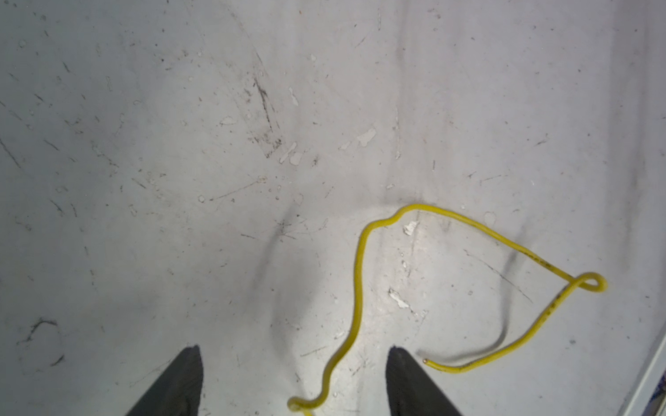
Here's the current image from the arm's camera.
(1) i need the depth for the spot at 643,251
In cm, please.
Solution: The camera is 17.8 cm from the spot at 643,251.
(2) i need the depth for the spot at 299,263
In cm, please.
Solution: The camera is 14.4 cm from the spot at 299,263.
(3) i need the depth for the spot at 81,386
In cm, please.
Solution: The camera is 12.7 cm from the spot at 81,386.
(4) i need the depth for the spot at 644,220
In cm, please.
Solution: The camera is 17.8 cm from the spot at 644,220.
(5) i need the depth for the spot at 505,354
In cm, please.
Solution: The camera is 16.4 cm from the spot at 505,354.
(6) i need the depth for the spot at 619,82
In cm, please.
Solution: The camera is 17.3 cm from the spot at 619,82.
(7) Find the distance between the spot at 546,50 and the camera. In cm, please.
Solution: The camera is 16.4 cm from the spot at 546,50.
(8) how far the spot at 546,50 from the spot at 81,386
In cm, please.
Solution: approx 27.1 cm
